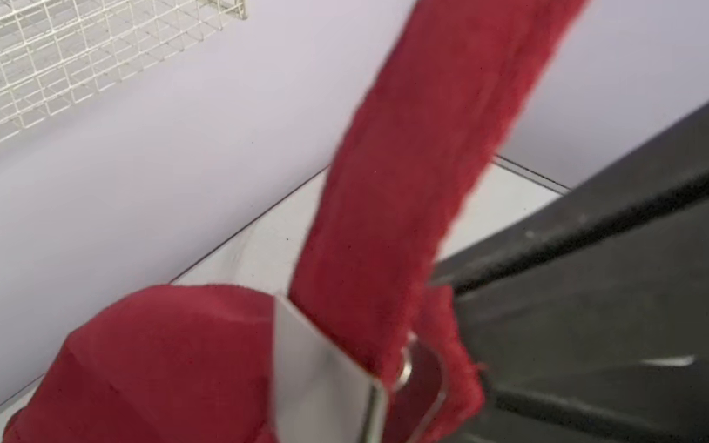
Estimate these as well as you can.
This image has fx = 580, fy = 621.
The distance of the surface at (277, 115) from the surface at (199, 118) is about eleven centimetres.
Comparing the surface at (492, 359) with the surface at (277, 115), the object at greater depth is the surface at (277, 115).
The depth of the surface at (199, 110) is fifty-five centimetres.
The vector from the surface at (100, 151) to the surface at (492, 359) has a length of forty-seven centimetres.
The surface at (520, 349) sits eight centimetres from the camera.
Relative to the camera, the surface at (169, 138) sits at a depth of fifty-four centimetres.
